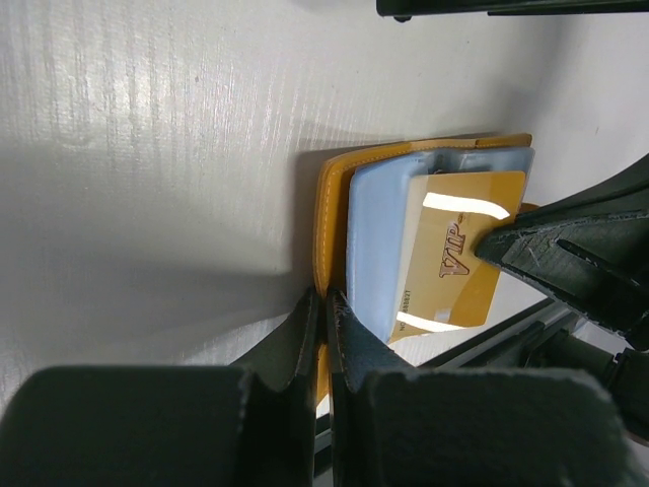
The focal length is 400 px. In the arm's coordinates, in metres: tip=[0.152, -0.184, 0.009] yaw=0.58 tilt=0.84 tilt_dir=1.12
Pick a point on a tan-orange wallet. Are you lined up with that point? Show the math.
Tan-orange wallet: at (332, 200)
Where the gripper would land if it went straight down: (318, 290)
Error right in the picture: about 0.000 m
Error up in the picture: about 0.040 m
Picture right, in the arm's axes = (cos(yaw), sin(yaw)) = (cos(0.58), sin(0.58)) = (0.836, 0.548)
Picture up, in the arm's axes = (-sin(yaw), cos(yaw)) = (-0.548, 0.836)
Move = error right * picture right + error up * picture up = 0.000 * (0.836, 0.548) + 0.040 * (-0.548, 0.836) = (-0.022, 0.033) m
New position = tip + move = (0.152, -0.184) + (-0.022, 0.033) = (0.130, -0.151) m
Distance to move = sqrt((-0.022)^2 + 0.033^2) = 0.040 m
Lined up (within 0.02 m)? 0.040 >= 0.02, so no
